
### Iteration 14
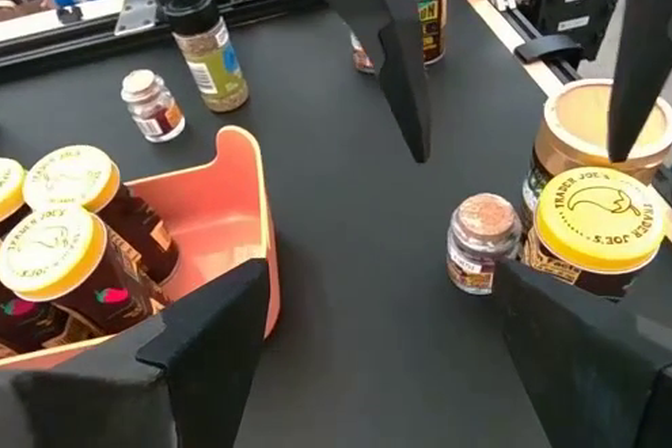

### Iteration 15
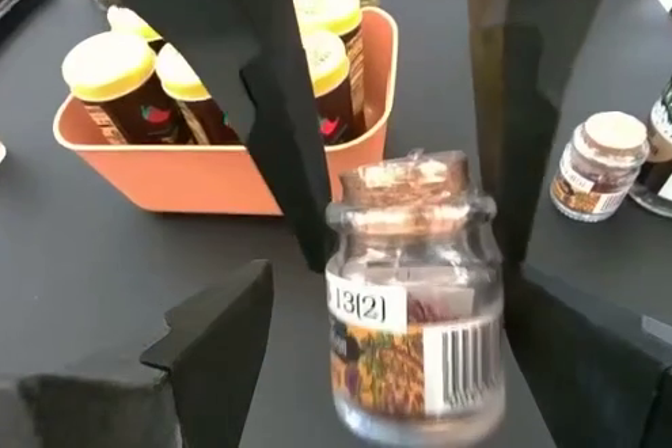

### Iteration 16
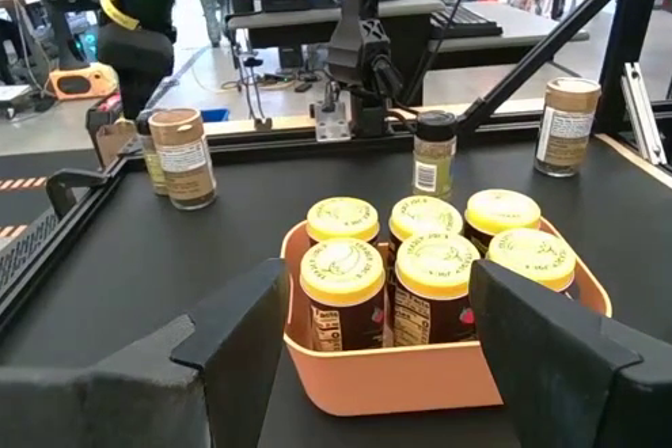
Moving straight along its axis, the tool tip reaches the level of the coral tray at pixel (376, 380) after 11.1 centimeters.
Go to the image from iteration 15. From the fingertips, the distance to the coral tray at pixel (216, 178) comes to 17.5 centimeters.
